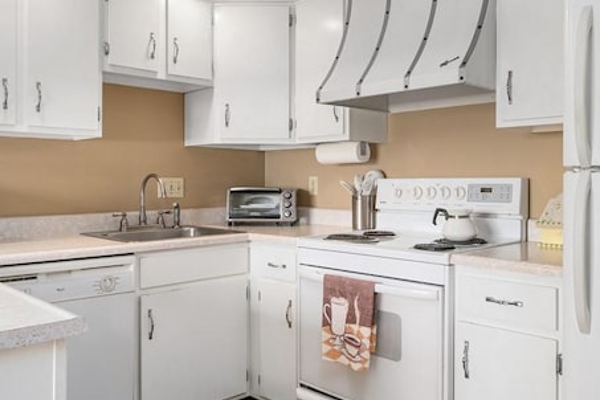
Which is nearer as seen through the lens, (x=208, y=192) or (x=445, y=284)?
(x=445, y=284)

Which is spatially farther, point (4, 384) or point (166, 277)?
point (166, 277)

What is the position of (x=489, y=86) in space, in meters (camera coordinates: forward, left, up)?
(2.25, -0.80, 0.48)

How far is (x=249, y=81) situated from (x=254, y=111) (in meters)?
0.18

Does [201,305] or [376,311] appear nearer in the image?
[376,311]

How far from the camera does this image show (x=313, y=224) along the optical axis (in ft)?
11.1

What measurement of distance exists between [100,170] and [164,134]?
459 mm

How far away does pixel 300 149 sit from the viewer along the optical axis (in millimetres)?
3485

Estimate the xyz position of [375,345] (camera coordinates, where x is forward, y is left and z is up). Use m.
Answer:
(2.17, -0.30, -0.58)

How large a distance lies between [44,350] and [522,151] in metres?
2.09

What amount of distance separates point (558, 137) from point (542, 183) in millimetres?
212

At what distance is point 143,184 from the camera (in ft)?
10.0

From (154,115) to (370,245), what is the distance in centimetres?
167

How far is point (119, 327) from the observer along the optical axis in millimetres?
2422

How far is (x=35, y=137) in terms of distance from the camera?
2.67 m

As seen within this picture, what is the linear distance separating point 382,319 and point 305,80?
144 centimetres

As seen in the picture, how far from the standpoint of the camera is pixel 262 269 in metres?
2.80

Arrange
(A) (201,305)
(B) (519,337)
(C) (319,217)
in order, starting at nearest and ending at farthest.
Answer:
(B) (519,337) < (A) (201,305) < (C) (319,217)

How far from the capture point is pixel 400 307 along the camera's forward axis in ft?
6.90

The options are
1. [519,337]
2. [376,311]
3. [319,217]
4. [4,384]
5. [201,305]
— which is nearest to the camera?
[4,384]

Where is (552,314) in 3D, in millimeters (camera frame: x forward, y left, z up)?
(1711, -811, -367)

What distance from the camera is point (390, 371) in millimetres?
2145

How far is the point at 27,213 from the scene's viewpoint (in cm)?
276
